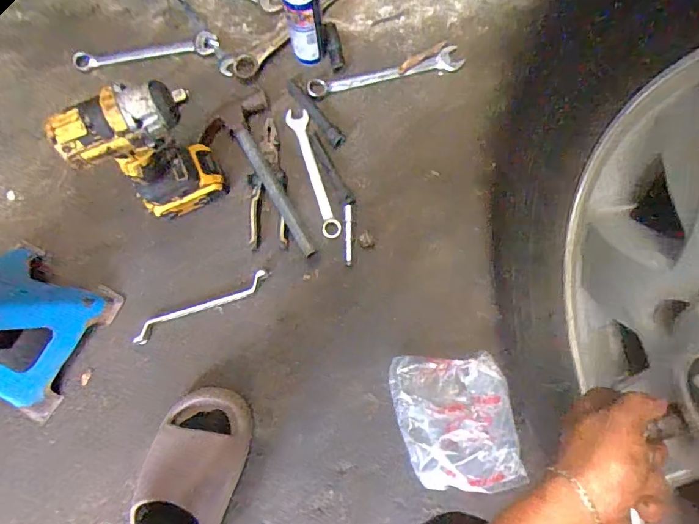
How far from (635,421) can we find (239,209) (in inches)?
23.88

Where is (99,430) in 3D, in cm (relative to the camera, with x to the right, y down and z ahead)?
(-37.1, 25.0, 66.1)

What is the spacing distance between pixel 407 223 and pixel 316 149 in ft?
0.596

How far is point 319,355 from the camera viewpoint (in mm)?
652

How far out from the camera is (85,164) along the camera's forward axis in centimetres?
48.2

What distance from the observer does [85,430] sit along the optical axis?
652 millimetres

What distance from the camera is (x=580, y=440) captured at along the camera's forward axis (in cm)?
31.1

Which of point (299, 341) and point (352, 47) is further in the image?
point (352, 47)

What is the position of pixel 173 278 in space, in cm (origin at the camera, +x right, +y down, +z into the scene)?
(-28.3, 2.7, 71.8)

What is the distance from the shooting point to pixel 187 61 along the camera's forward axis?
0.730m

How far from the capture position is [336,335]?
2.154 ft

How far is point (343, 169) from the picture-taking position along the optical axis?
68.9 centimetres

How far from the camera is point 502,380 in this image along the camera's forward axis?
0.606 m

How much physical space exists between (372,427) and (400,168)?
38.9 centimetres

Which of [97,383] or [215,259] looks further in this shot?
[215,259]

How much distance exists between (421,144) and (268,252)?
29.7 cm

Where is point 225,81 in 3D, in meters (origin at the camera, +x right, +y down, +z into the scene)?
(-0.199, -0.289, 0.714)

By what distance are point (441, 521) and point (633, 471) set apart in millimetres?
201

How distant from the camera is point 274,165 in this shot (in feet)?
2.231

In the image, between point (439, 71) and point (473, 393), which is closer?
point (473, 393)

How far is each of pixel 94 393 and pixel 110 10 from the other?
63.9 centimetres
